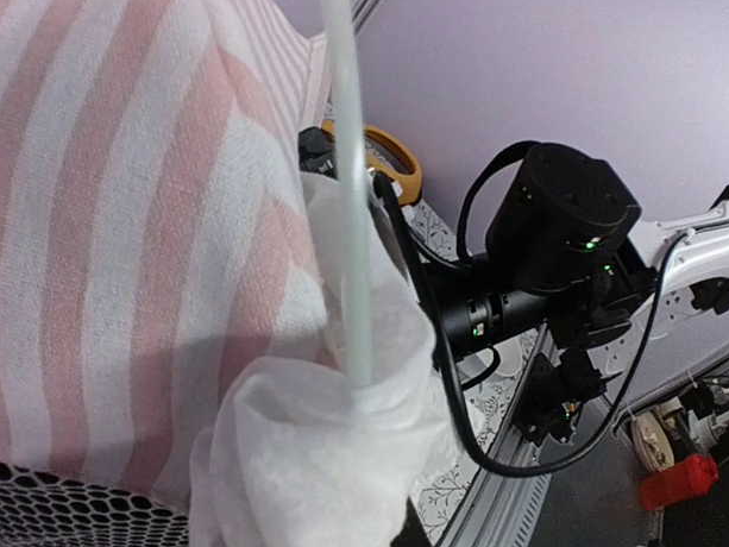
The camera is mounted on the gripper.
Is the spot at (x=542, y=258) more distant from the camera than 30 cm? Answer: No.
From where this photo was taken, how far away is the spot at (x=520, y=520)? (in centimetres) Number only. Answer: 6.9
how far the spot at (x=690, y=296) from the spot at (x=520, y=520)
(in centimetres) Number only. Answer: 43.8
Now find how far the spot at (x=542, y=258) is from the spot at (x=375, y=85). (in centimetres) Number only. Answer: 74.3
How far off is the spot at (x=375, y=85) from whoever took this picture? (in centimetres) Number only. Answer: 80.6
